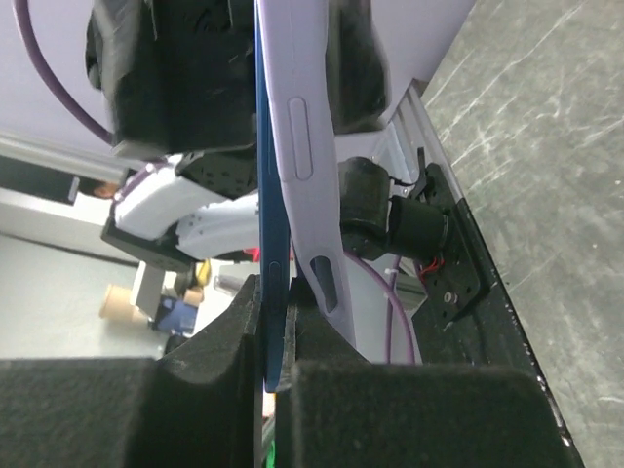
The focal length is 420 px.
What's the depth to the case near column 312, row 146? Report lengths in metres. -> roughly 0.093 m
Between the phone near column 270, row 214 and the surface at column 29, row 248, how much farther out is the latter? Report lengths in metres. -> roughly 2.930 m
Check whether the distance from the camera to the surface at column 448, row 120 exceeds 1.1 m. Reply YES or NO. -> NO
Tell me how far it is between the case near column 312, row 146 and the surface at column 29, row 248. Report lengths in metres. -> roughly 3.614 m
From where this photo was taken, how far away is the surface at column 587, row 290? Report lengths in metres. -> roughly 0.290 m
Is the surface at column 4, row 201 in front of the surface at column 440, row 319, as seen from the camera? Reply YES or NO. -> NO
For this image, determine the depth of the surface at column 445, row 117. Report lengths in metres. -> roughly 0.535 m
